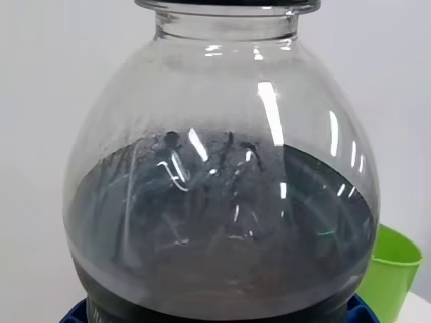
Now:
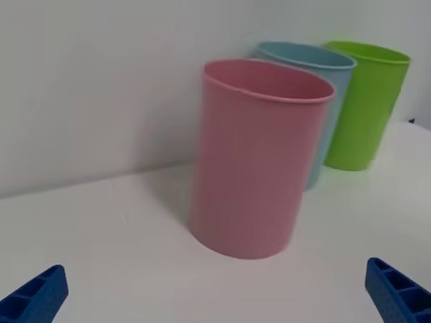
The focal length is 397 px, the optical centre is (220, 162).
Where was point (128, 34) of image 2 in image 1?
[47, 239]
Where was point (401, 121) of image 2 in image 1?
hidden
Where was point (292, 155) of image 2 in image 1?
out of view
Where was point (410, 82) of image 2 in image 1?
hidden
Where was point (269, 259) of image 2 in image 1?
out of view
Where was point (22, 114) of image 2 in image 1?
out of view
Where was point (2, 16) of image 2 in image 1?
out of view
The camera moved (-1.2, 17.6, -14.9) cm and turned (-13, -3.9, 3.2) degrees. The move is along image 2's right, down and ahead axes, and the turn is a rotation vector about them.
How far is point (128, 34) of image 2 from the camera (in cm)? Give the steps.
Match in image 1: (47, 239)
Lens distortion: small
Without the rotation = (47, 239) rotated by (13, 3.9, -3.2) degrees = (83, 156)
Parallax in y = 156 - 34 = 122 px
Pixels from centre = 156 - 162 = -6 px
Depth = (focal length * move down - pixels from centre * move ahead) / parallax = (397 * 17.6 - (-6) * (-14.9)) / 122 = (6987.2 - 89.4) / 122 = 6897.8 / 122 = 56.5 cm
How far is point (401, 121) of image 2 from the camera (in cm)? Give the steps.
Match in image 1: hidden, so can't triangulate
Estimated depth: about 107.4 cm
